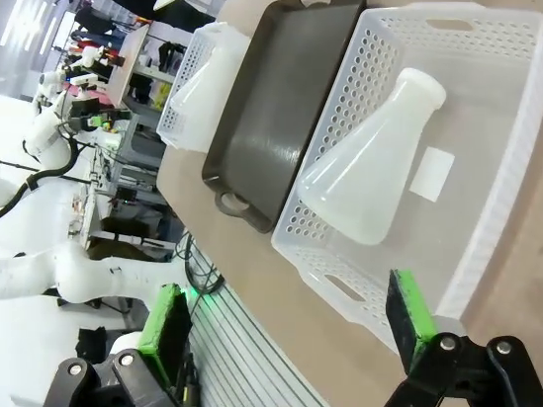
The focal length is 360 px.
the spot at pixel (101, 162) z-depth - 2443 mm
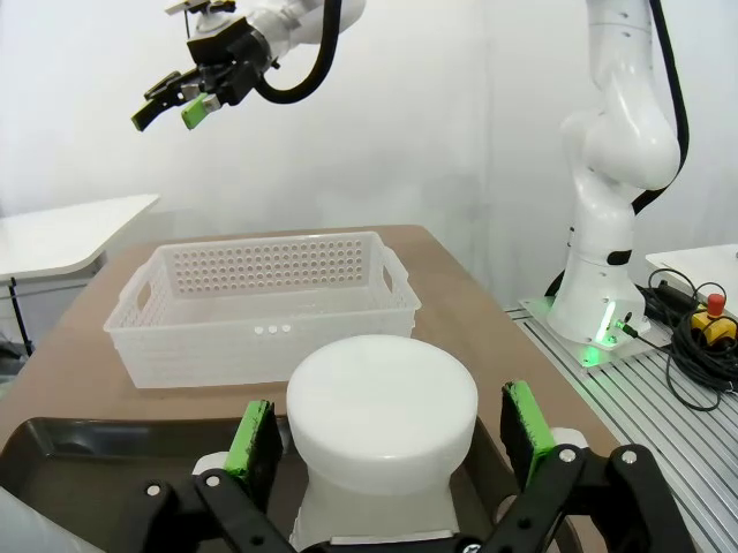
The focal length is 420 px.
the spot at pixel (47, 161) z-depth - 1026 mm
